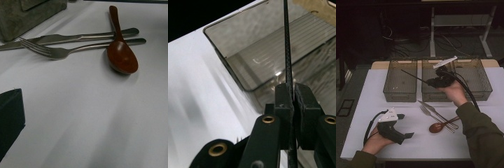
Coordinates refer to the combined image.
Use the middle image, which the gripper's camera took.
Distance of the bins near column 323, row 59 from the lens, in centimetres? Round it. Roughly 22 centimetres.
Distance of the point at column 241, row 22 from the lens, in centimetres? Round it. Roughly 29 centimetres.
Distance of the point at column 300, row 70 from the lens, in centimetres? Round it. Roughly 20 centimetres.
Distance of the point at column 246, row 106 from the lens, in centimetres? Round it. Roughly 26 centimetres.
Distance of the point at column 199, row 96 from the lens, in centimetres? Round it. Roughly 29 centimetres.
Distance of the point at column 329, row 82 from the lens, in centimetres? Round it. Roughly 23 centimetres.
